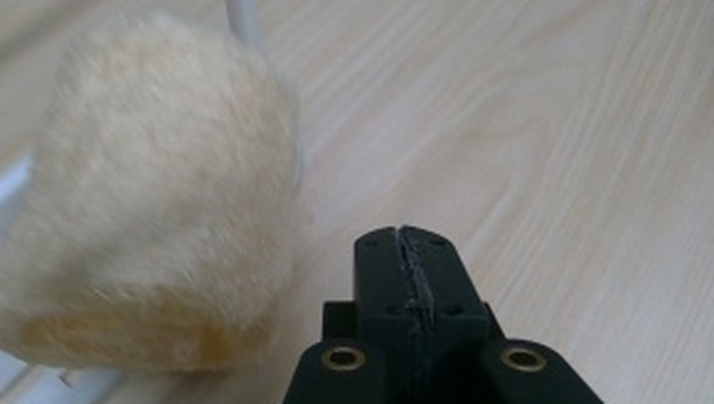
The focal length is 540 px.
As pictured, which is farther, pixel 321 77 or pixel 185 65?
pixel 321 77

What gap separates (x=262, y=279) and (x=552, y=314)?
0.10m

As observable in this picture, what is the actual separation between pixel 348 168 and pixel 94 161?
0.306 feet

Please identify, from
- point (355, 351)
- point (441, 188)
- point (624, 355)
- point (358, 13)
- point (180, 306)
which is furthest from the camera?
point (358, 13)

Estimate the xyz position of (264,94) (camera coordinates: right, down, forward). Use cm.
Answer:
(-2.2, -2.5, 12.9)

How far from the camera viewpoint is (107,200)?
10.8 centimetres

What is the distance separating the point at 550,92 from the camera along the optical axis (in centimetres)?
21.4

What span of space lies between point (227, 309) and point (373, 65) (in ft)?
0.41

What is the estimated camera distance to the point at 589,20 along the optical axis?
0.775 ft

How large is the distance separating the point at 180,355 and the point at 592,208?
0.14m

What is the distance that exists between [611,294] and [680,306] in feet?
0.08

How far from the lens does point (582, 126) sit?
0.21m

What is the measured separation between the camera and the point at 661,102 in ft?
0.71

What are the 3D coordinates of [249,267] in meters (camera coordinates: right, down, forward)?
(-0.025, 0.015, 0.124)

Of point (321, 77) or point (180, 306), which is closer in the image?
point (180, 306)

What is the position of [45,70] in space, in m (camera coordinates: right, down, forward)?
(-0.115, -0.048, 0.198)

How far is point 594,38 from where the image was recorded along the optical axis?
0.759 feet

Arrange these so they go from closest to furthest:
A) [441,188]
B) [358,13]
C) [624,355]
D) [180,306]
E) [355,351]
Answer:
[355,351] < [180,306] < [624,355] < [441,188] < [358,13]

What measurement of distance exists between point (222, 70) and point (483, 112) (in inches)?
4.48

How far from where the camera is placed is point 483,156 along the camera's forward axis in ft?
0.64

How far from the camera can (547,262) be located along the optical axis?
0.580 ft

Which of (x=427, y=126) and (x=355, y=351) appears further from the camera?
(x=427, y=126)

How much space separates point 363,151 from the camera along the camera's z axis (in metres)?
0.19
